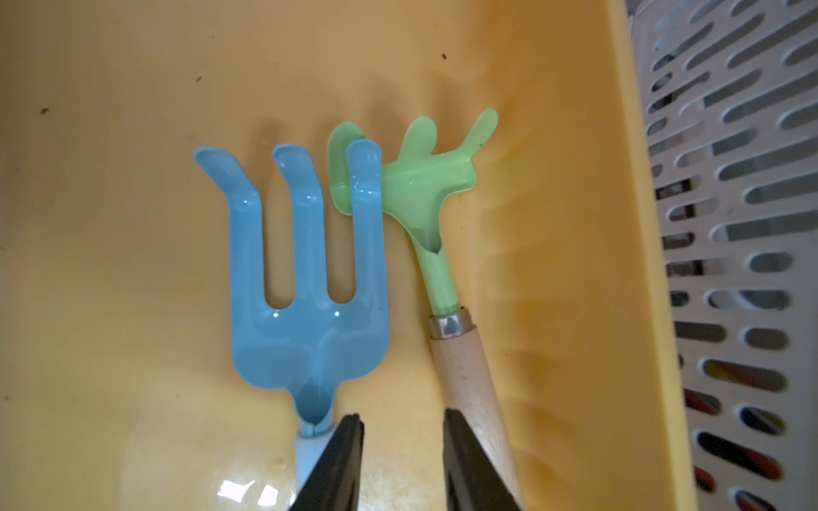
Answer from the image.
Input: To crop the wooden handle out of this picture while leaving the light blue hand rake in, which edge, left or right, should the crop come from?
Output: Right
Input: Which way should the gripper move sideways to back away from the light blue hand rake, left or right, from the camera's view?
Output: Right
